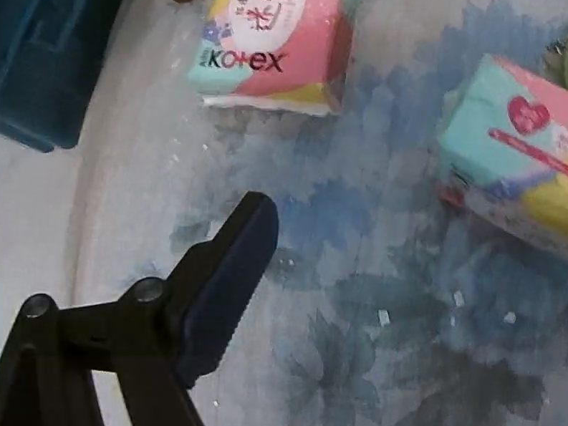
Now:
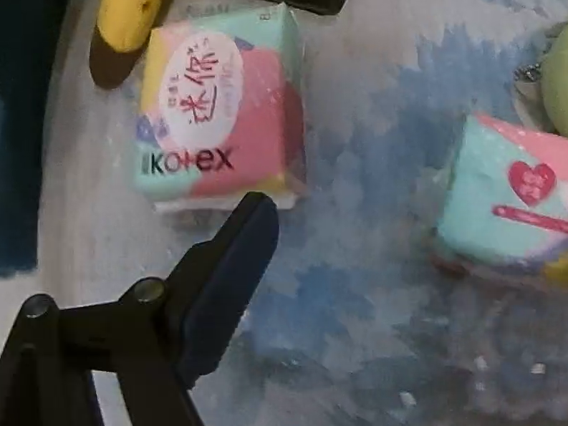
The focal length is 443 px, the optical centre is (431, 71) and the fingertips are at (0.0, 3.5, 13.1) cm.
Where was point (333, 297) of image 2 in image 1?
[341, 209]
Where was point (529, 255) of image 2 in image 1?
[512, 178]
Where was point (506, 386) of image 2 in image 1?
[476, 327]
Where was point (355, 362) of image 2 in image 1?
[345, 272]
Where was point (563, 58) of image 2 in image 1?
out of view
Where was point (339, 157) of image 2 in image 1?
[375, 89]
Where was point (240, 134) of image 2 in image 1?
[293, 44]
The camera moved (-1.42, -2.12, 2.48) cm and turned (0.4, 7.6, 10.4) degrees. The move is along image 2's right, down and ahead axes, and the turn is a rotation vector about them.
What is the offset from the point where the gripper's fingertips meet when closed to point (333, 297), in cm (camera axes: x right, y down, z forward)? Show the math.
In image 1: (341, 209)
Lens distortion: too large to triangulate
Depth by eye ≈ 17.2 cm
Right of the camera ≈ -4.3 cm
Down from the camera ≈ 9.9 cm
From the fingertips = (right, down, depth) - fingertips = (-4.3, 9.9, 17.2) - (0.0, 3.5, 13.1) = (-4.3, 6.4, 4.1) cm
Would closing now pinch that exact spot? no
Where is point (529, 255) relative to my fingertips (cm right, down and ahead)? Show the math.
In image 1: (512, 178)
Lens distortion: too large to triangulate
Depth by eye ≈ 11.6 cm
Right of the camera ≈ 2.8 cm
Down from the camera ≈ 5.2 cm
From the fingertips = (right, down, depth) - fingertips = (2.8, 5.2, 11.6) - (0.0, 3.5, 13.1) = (2.8, 1.7, -1.5) cm
Would closing now pinch that exact spot? maybe
